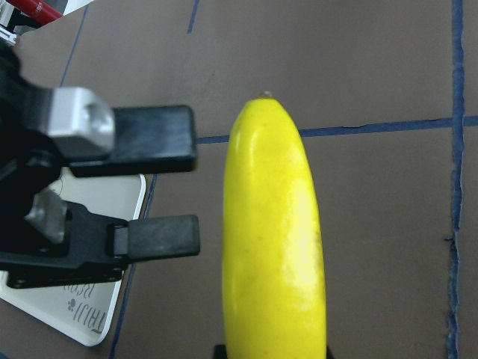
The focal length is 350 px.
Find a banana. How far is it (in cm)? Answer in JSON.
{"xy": [272, 261], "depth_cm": 11.0}
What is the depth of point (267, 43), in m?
0.495
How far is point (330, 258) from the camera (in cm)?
35.7
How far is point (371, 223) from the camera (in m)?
0.345
